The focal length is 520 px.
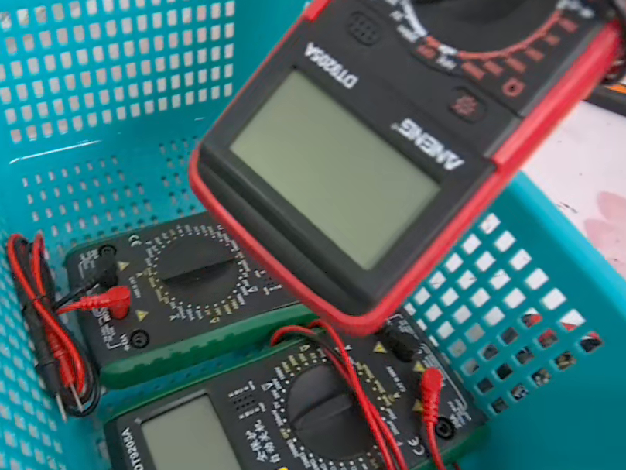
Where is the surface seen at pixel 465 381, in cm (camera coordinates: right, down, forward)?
(7.6, 7.3, 29.2)

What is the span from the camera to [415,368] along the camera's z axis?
0.274m

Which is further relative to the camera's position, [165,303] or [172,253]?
[172,253]

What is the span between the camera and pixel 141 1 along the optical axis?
33.0cm

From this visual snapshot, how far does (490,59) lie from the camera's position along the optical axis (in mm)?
180

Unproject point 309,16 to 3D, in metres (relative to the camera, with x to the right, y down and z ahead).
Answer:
(-0.004, -0.070, 0.190)

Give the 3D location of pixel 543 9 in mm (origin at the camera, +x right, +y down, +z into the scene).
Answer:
(65, -62, 181)

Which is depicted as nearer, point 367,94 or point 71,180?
point 367,94

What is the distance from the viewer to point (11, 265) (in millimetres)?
252

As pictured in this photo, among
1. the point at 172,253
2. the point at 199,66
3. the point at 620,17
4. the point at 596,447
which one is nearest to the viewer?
the point at 620,17

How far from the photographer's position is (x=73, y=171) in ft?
1.120

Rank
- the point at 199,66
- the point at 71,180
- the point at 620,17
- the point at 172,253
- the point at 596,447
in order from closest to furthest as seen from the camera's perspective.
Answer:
1. the point at 620,17
2. the point at 596,447
3. the point at 172,253
4. the point at 71,180
5. the point at 199,66

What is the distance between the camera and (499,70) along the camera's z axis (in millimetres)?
179

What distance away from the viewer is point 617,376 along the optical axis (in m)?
0.240

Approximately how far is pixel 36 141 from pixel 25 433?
0.215m

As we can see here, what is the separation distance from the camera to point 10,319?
22.1 centimetres

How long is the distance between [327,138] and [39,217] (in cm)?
22.4

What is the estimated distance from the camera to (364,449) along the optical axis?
242 mm

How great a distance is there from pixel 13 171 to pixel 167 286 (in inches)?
5.92

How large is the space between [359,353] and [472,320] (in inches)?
2.37

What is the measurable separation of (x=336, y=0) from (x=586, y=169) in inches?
13.68

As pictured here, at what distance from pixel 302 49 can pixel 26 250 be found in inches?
7.20
